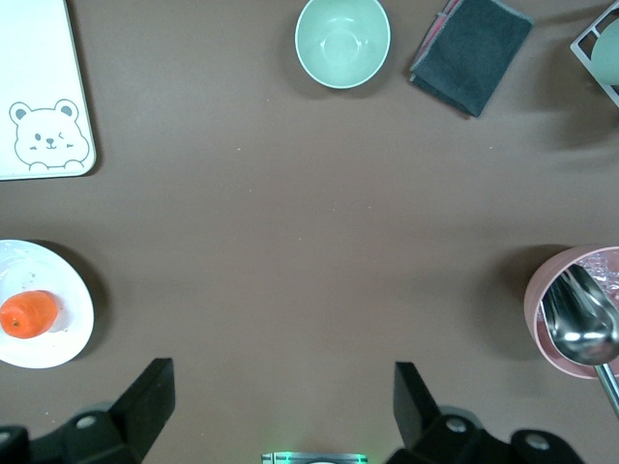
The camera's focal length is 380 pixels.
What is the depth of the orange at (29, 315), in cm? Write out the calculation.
Physical size: about 7.3 cm
Edge pixels: (29, 291), (29, 337)
Size in pixels = 337 - 291 = 46 px
Depth = focal length * physical size / size in pixels = 380 * 7.3 / 46 = 60.3 cm
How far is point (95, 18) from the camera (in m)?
0.528
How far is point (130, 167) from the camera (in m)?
0.576
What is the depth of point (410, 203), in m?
0.576
